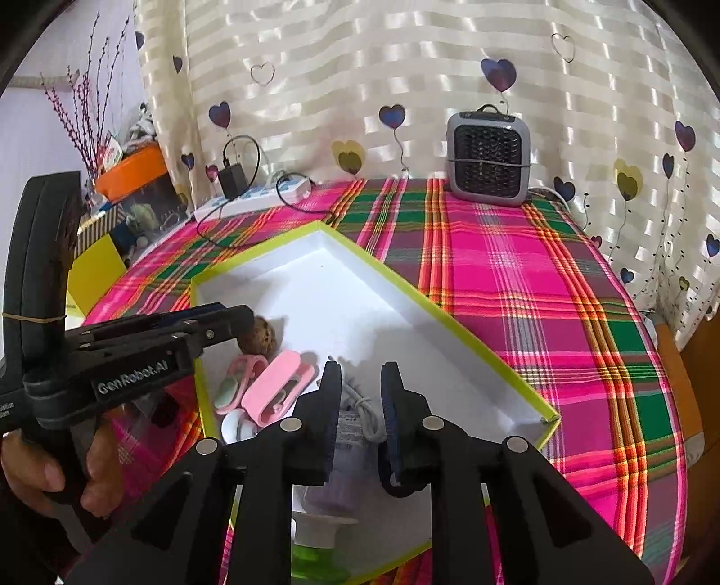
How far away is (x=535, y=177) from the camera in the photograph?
384 millimetres

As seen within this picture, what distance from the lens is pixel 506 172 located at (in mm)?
304

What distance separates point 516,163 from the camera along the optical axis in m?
0.289

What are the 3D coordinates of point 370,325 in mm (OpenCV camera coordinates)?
(9, 18, 206)

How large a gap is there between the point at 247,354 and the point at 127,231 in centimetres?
60.6

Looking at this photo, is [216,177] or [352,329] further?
[216,177]

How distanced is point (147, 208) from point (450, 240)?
2.063 ft

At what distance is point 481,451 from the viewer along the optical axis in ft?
0.221

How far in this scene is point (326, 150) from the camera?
0.470m

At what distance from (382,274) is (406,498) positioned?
0.506ft

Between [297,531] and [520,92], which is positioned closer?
[297,531]

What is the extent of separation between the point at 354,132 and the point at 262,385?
455 mm

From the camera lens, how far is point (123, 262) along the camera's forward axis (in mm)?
411

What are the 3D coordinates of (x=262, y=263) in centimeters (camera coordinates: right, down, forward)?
(-10.1, -4.1, 27.9)

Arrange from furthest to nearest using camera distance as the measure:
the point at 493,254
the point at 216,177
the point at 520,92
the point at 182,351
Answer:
the point at 216,177 > the point at 520,92 > the point at 493,254 > the point at 182,351

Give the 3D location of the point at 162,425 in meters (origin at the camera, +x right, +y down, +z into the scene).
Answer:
(-0.143, 0.090, 0.150)

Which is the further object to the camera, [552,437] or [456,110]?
[456,110]

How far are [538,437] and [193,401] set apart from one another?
0.224 metres

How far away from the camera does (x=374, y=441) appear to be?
0.404 ft

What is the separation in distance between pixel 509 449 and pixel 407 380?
0.105 meters

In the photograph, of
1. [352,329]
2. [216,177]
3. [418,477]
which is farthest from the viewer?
[216,177]

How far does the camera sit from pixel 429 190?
0.416 m

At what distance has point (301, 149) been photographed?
1.564ft
